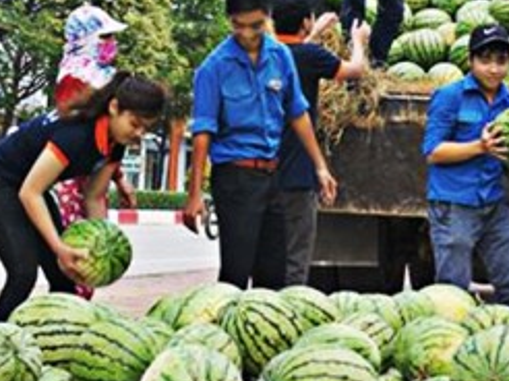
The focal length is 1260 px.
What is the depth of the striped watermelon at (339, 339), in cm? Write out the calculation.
Opposite edges: (299, 337), (382, 361)
True span ≈ 24.5 cm
Apparent span = sqrt((382 - 299)^2 + (361 - 337)^2) = 86 px
Distance from the camera = focal length * true span / apparent span = 1260 * 24.5 / 86 = 359.0 cm
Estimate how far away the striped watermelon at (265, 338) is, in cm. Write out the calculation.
Opposite edges: (242, 366), (297, 317)
True span ≈ 22.0 cm
Apparent span = sqrt((297 - 242)^2 + (366 - 317)^2) = 74 px
Distance from the camera = focal length * true span / apparent span = 1260 * 22.0 / 74 = 374.6 cm
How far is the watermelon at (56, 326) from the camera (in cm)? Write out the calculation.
Opposite edges: (88, 300), (44, 364)
True span ≈ 23.1 cm
Apparent span = sqrt((88 - 44)^2 + (364 - 300)^2) = 78 px
Distance from the camera = focal length * true span / apparent span = 1260 * 23.1 / 78 = 373.2 cm
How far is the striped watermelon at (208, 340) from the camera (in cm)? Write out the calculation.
Opposite edges: (170, 339), (241, 362)
True span ≈ 21.8 cm
Apparent span = sqrt((241 - 170)^2 + (362 - 339)^2) = 75 px
Distance from the camera = focal length * true span / apparent span = 1260 * 21.8 / 75 = 366.2 cm
